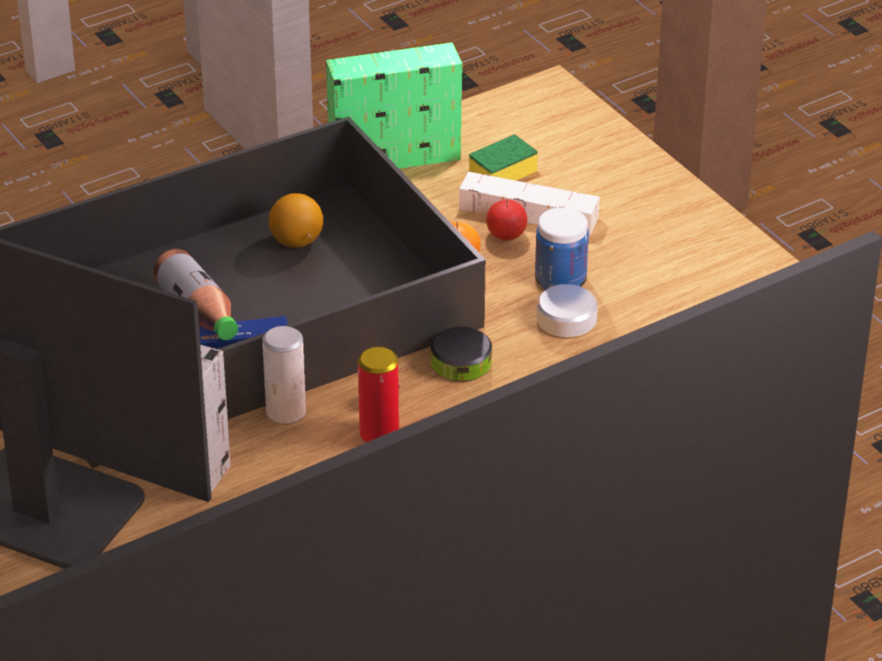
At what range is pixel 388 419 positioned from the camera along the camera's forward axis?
3.433 meters

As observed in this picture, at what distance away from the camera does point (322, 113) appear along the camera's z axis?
5.578 metres

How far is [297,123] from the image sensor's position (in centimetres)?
530.2

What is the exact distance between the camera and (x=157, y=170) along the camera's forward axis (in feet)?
17.760

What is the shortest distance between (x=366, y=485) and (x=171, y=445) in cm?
26.5

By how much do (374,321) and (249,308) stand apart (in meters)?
0.232

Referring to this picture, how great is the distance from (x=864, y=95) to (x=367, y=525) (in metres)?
2.632

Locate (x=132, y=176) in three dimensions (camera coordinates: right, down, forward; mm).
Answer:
(-641, -321, 5399)

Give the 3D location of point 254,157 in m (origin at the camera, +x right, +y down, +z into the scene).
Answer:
(-0.272, -0.252, 3.794)

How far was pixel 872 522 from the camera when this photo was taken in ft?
15.066

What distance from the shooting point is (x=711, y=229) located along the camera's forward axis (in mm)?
3836

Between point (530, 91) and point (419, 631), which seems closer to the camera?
point (419, 631)

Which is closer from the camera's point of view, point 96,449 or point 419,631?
point 96,449

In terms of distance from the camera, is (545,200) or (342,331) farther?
(545,200)

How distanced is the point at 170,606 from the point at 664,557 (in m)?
0.842

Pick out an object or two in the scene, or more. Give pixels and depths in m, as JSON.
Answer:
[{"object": "can", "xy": [567, 311], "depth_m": 3.630}]

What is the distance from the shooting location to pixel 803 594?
3.989 metres

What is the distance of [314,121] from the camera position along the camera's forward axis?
18.218 ft
